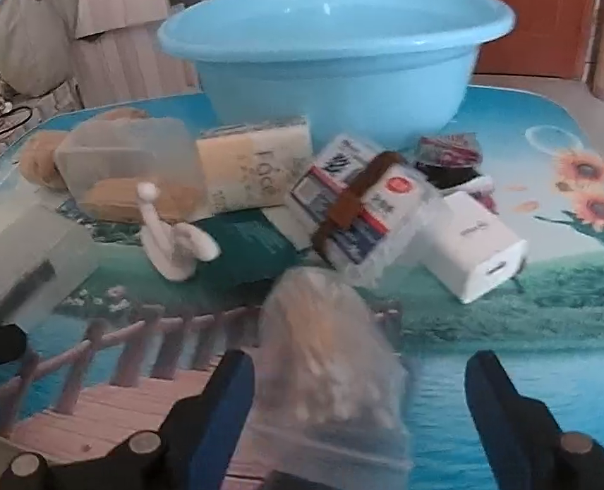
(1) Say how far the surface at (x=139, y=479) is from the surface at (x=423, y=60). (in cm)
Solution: 21.7 centimeters
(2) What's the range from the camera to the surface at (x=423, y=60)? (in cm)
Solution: 20.6 centimeters
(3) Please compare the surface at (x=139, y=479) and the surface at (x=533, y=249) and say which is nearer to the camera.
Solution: the surface at (x=139, y=479)
